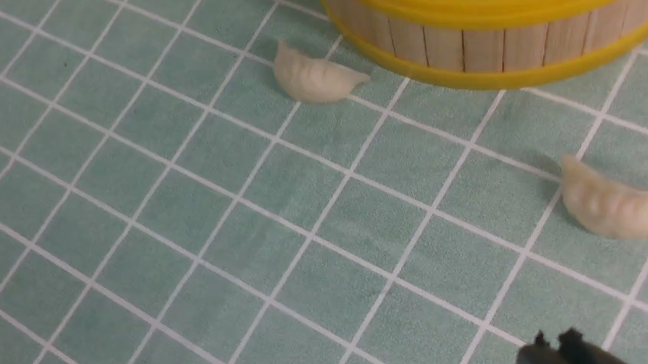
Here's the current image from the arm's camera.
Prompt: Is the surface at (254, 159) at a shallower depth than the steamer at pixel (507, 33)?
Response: no

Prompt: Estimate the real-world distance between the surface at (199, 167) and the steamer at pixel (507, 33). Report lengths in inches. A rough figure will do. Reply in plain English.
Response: Measured point to point, the surface at (199, 167) and the steamer at pixel (507, 33) are 7 inches apart.

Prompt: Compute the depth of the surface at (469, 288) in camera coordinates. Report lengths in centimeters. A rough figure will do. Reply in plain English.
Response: In this image, the depth of the surface at (469, 288) is roughly 33 centimeters.

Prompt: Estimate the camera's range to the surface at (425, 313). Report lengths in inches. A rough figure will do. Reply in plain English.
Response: The z-distance from the camera to the surface at (425, 313) is 13 inches.

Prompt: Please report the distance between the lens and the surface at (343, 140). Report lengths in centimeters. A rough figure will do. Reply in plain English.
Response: Along the camera's viewing axis, the surface at (343, 140) is 38 centimeters out.

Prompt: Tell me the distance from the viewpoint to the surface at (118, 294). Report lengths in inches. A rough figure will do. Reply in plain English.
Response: Measured from the camera, the surface at (118, 294) is 15 inches away.

